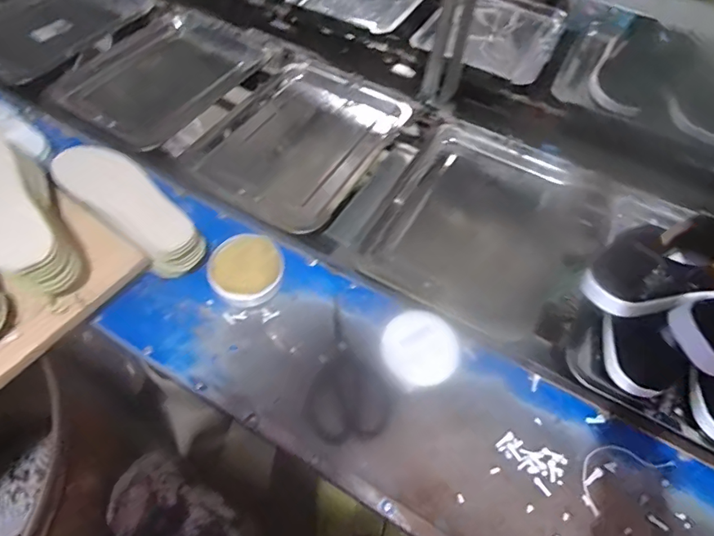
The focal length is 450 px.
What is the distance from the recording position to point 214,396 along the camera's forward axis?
56.9cm

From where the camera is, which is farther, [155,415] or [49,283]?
[155,415]

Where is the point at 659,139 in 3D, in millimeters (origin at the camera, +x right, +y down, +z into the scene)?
(552, -234, 824)

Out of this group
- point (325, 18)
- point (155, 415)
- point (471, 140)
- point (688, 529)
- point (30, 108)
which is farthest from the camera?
point (155, 415)

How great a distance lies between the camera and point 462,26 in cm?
78.9

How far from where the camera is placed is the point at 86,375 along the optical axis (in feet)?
3.58

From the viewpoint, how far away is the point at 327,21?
100.1cm

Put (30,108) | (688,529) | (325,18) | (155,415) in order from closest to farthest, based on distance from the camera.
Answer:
(688,529), (30,108), (325,18), (155,415)

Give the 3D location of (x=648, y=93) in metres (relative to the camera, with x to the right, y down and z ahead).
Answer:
(0.558, -0.333, 0.861)

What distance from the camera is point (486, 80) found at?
2.833 feet

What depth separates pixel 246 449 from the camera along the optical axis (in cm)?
111.0

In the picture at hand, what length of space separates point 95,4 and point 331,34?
52.1 centimetres

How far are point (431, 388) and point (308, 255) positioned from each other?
266mm

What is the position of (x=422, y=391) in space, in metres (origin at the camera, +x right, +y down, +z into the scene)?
(0.083, 0.156, 0.572)

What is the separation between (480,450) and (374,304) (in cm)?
23.2

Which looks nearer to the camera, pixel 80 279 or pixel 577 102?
pixel 80 279

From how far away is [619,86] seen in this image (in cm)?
88.5

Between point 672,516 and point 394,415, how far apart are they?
0.33 meters

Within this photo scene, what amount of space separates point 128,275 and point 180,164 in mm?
213

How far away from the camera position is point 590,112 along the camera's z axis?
2.843ft

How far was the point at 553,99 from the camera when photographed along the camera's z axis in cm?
86.2

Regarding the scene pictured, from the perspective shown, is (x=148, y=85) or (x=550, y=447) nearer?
(x=550, y=447)

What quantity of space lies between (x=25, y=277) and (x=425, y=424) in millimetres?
499
